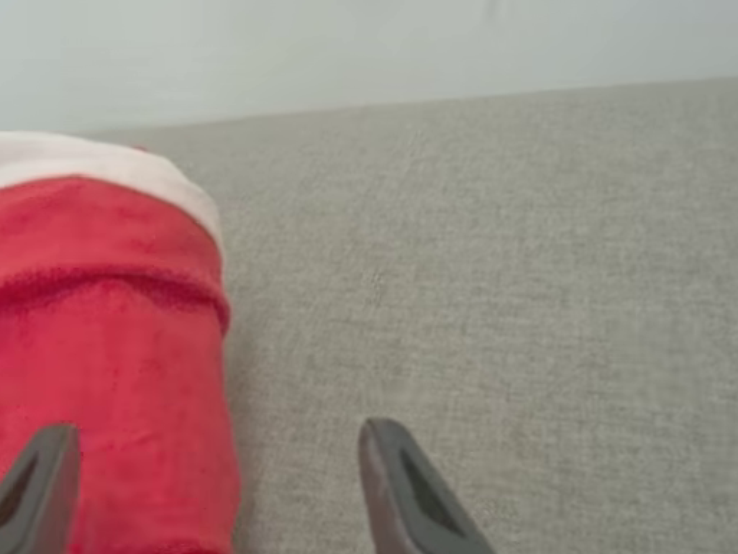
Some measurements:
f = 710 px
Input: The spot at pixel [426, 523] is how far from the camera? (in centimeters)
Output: 9.0 cm
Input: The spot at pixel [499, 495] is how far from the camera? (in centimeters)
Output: 14.4 cm
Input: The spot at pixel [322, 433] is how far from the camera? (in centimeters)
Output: 16.4 cm
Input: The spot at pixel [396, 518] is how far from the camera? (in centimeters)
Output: 9.1 cm
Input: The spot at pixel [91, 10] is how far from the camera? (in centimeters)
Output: 50.6 cm
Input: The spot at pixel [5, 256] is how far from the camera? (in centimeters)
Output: 13.5 cm
